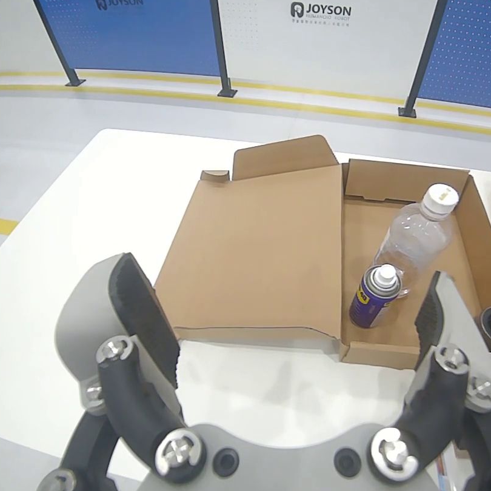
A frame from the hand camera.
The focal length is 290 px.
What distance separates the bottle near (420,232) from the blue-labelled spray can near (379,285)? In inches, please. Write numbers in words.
Three inches
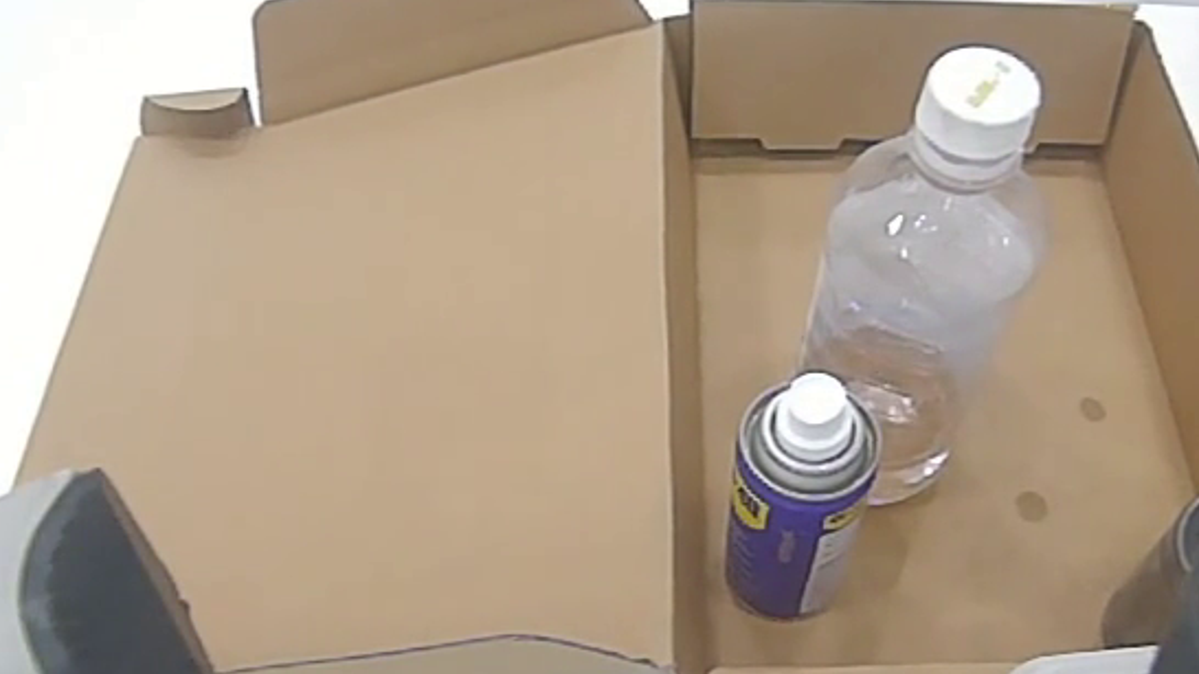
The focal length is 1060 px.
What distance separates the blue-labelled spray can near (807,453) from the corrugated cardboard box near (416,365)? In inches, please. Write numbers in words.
Seven inches
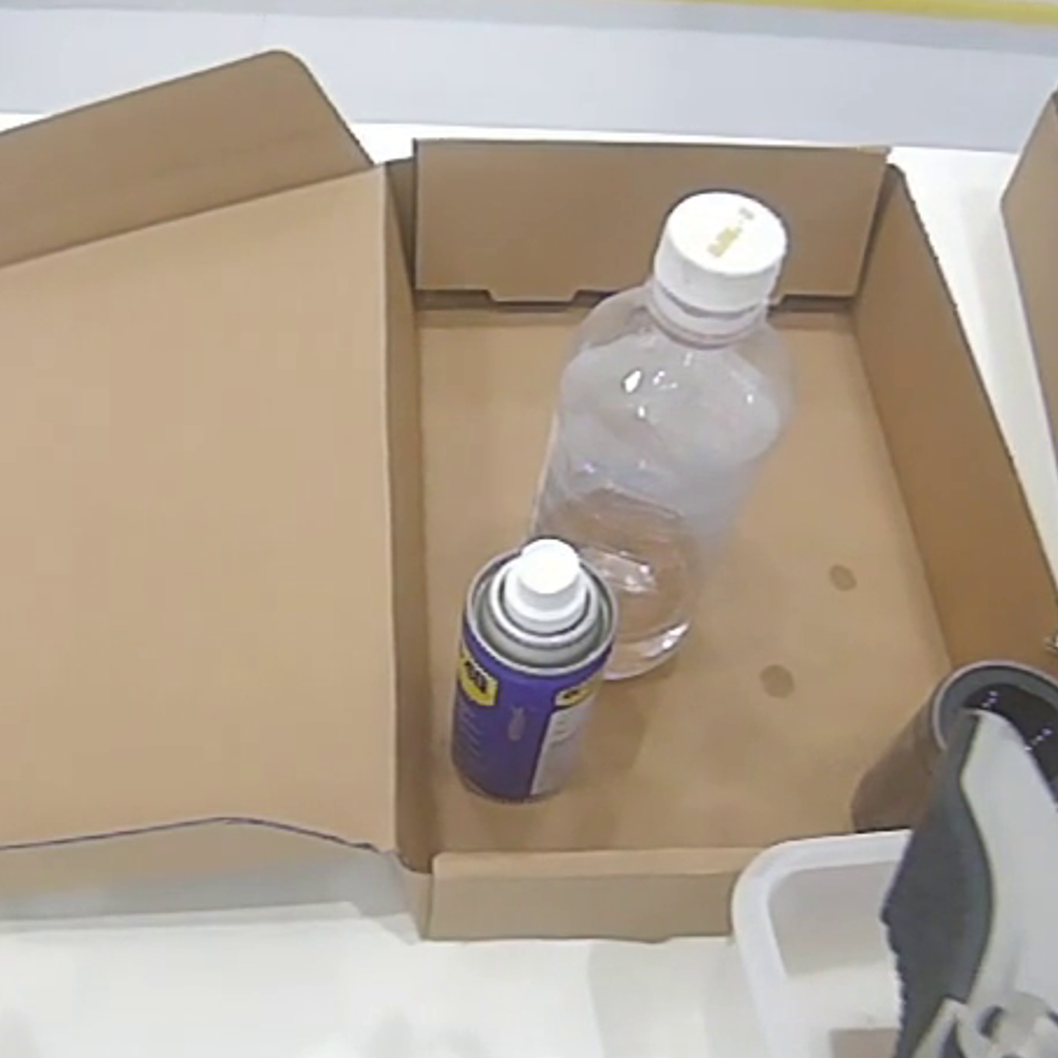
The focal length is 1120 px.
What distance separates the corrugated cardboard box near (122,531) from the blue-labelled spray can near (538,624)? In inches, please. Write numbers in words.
Seven inches
